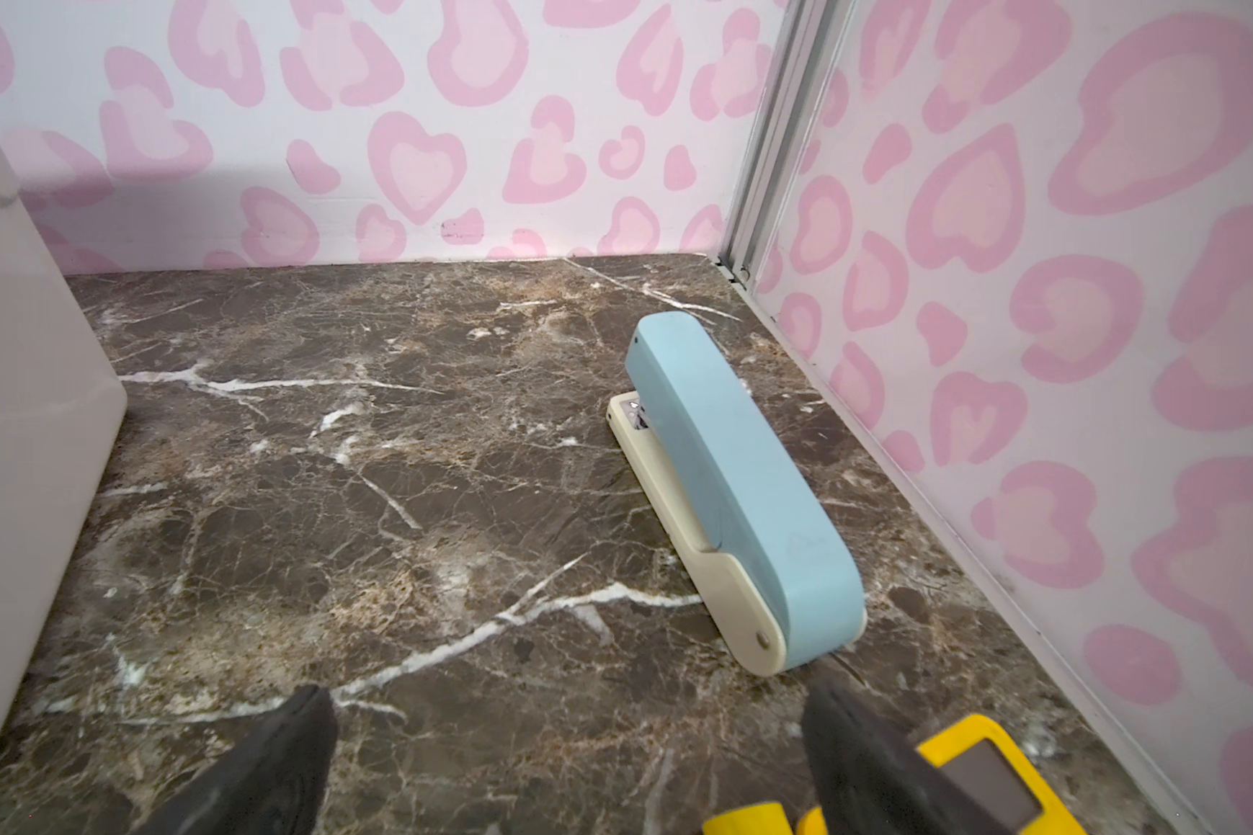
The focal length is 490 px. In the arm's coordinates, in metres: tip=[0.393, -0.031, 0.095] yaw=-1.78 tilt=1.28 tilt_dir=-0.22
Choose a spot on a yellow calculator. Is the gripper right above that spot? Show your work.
Yellow calculator: at (987, 779)
Where the gripper would land: (549, 815)
Gap right in the image: about 0.142 m
Gap up in the image: about 0.007 m
Image right, in the arm's axes = (cos(yaw), sin(yaw)) = (cos(-1.78), sin(-1.78)) = (-0.208, -0.978)
Image up, in the arm's axes = (-sin(yaw), cos(yaw)) = (0.978, -0.208)
Move = gap right * image right + gap up * image up = 0.142 * (-0.208, -0.978) + 0.007 * (0.978, -0.208) = (-0.023, -0.140) m
Target = tip + move = (0.393, -0.031) + (-0.023, -0.140) = (0.370, -0.171) m
Distance to move = sqrt((-0.023)^2 + (-0.140)^2) = 0.142 m
Lined up (within 0.02 m)? 0.142 >= 0.02, so no
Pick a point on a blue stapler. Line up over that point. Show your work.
Blue stapler: at (731, 487)
Where the gripper would land: (549, 815)
Gap right in the image: about 0.065 m
Gap up in the image: about 0.083 m
Image right, in the arm's axes = (cos(yaw), sin(yaw)) = (cos(-1.78), sin(-1.78)) = (-0.208, -0.978)
Image up, in the arm's axes = (-sin(yaw), cos(yaw)) = (0.978, -0.208)
Move = gap right * image right + gap up * image up = 0.065 * (-0.208, -0.978) + 0.083 * (0.978, -0.208) = (0.068, -0.081) m
Target = tip + move = (0.393, -0.031) + (0.068, -0.081) = (0.461, -0.112) m
Distance to move = sqrt(0.068^2 + (-0.081)^2) = 0.106 m
Lined up to begin with (within 0.02 m)? 0.106 >= 0.02, so no
